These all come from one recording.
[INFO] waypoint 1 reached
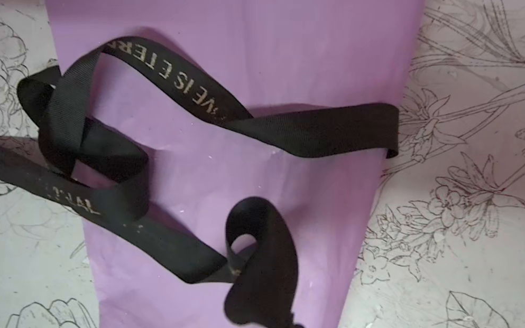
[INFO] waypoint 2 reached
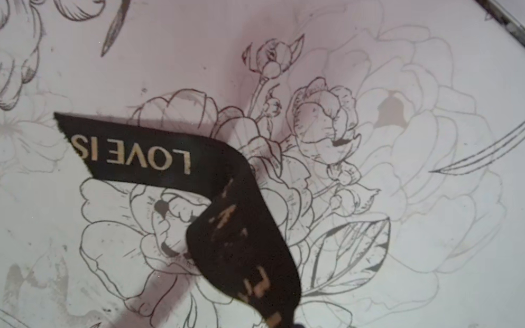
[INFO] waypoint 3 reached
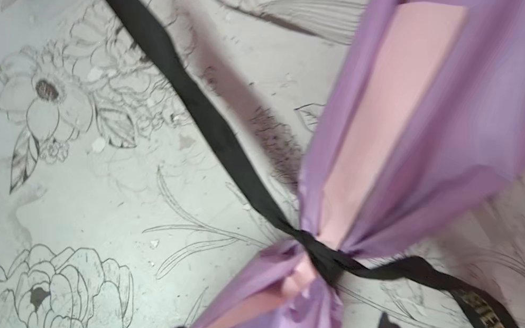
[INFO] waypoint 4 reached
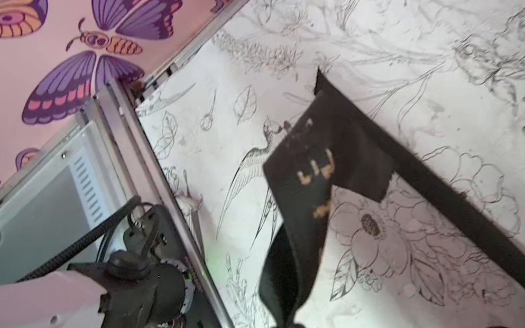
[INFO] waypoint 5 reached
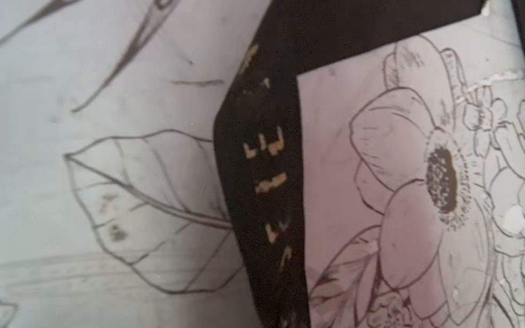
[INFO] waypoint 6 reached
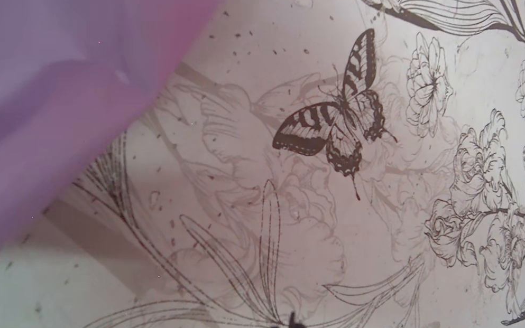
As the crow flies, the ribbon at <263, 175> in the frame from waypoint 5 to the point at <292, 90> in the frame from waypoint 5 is 0.025 metres.
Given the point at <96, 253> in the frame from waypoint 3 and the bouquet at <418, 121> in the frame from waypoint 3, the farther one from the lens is the point at <96, 253> in the frame from waypoint 3.
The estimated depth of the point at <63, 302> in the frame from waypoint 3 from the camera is 0.283 metres.
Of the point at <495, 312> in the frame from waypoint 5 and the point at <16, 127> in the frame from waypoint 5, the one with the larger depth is the point at <495, 312> in the frame from waypoint 5.
